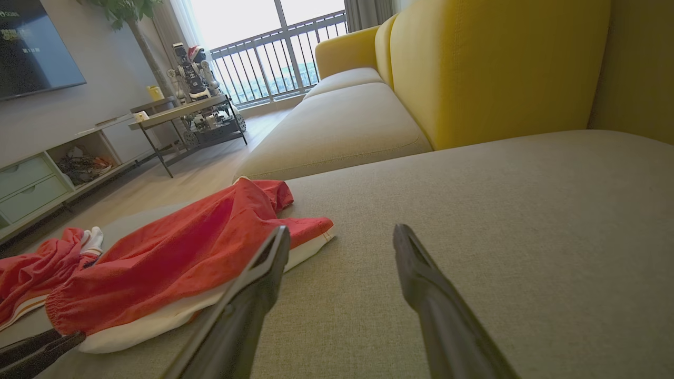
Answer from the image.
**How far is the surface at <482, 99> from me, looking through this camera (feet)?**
about 1.7 ft

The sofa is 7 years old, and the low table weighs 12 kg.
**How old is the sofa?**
The sofa is 7 years old.

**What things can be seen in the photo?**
Sofa, red and white clothing, table, TV, cabinet, plant, window, gripper

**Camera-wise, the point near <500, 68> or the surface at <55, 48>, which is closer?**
the point near <500, 68>

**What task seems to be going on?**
A robot seems to be handling red and white clothing on a sofa.

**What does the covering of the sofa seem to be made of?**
Woven fabric

